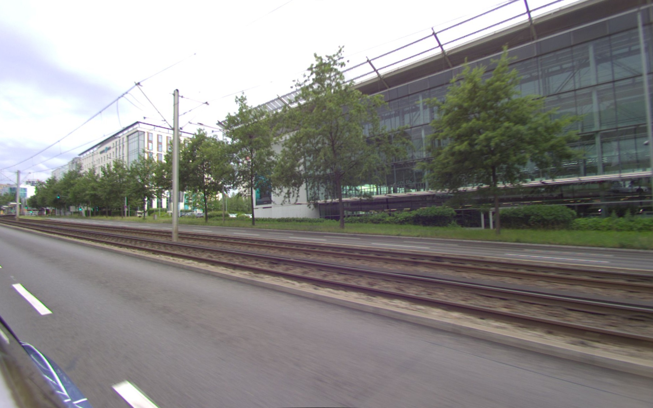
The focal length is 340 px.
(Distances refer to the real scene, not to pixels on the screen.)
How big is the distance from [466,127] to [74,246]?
1898cm

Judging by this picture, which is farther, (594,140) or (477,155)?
(594,140)

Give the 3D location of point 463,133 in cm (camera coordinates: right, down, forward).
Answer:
(775, -368, 1853)

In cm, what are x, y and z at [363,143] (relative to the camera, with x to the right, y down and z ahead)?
(311, -424, 2513)

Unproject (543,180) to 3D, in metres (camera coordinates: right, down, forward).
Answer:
(18.42, -1.79, 28.11)

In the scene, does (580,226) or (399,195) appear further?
(399,195)

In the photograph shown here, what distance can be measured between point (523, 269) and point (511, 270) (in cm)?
28

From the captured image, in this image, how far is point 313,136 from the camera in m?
24.0

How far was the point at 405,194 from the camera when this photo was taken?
36582 mm

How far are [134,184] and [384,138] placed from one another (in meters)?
45.7

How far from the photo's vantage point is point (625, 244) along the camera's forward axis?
51.2 ft

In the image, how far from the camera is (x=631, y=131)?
91.0ft

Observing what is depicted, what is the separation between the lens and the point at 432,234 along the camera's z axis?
76.2 ft

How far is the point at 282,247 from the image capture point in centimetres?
1463

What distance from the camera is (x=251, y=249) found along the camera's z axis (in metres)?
13.3

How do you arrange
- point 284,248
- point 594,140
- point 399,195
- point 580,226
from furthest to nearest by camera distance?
point 399,195, point 594,140, point 580,226, point 284,248

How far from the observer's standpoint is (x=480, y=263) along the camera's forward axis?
9.52 metres

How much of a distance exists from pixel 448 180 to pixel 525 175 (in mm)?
4781

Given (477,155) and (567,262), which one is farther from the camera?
(477,155)

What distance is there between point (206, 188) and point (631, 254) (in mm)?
39392

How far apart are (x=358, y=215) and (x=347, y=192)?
14287 millimetres

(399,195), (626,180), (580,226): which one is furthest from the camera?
(399,195)

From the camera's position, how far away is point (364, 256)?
11974mm
